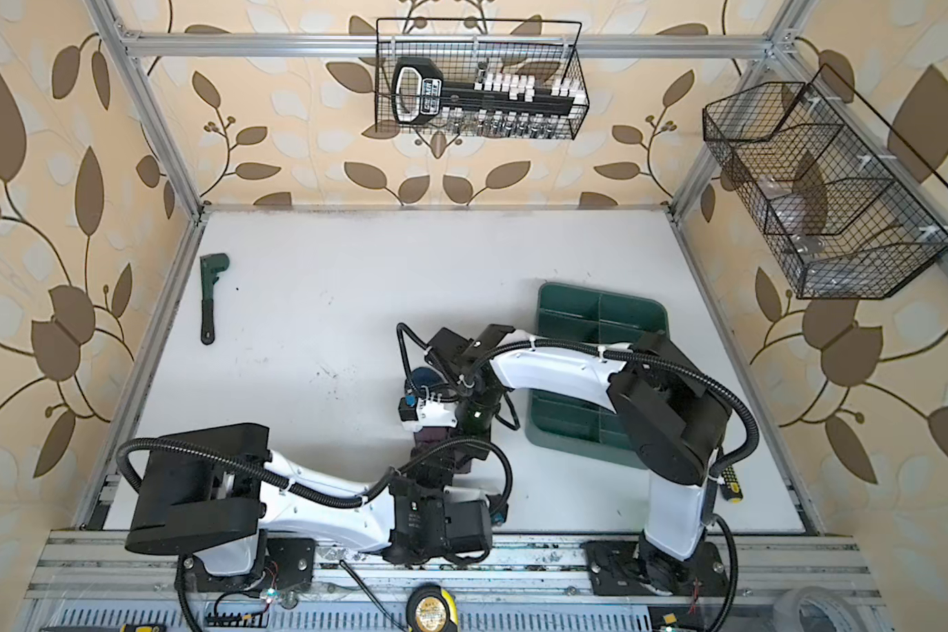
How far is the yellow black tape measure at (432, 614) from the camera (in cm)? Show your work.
Real size ≈ 7.1 cm
Edge pixels: (406, 615), (458, 612)
Size in pixels = √((458 - 406)² + (615 - 612)²) = 52 px
Focal length ≈ 510 px
Depth = focal length × real size / size in pixels = 510 × 7.1 / 52 = 69.6 cm
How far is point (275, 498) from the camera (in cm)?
45.0
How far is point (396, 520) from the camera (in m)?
0.553
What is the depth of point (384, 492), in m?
0.552
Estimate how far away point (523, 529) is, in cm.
79.3
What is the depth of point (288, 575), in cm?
73.9
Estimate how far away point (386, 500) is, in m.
0.564
